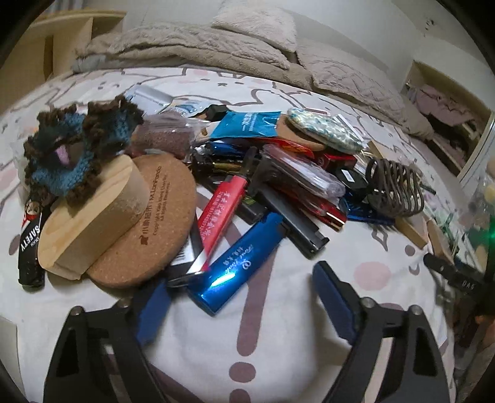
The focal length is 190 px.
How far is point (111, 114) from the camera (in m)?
0.07
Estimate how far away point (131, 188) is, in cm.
8.4
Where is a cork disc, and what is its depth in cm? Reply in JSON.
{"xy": [150, 245], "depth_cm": 8.7}
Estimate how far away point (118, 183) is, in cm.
8.0
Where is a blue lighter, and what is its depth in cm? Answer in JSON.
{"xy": [232, 269], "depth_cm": 10.5}
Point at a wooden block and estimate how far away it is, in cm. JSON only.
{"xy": [105, 223], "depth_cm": 7.6}
